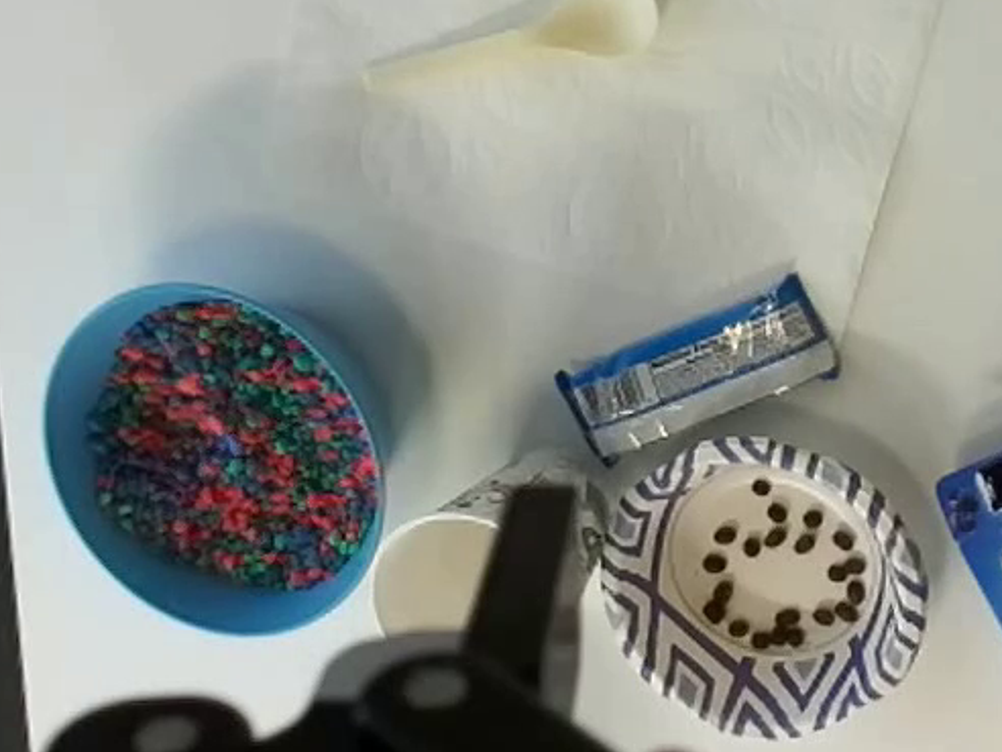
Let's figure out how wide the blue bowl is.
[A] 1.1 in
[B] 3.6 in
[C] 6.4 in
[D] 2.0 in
C

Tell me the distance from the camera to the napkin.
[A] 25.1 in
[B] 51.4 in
A

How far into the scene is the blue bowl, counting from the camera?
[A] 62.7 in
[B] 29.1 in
B

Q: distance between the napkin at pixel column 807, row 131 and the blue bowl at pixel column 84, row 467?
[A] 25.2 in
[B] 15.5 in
B

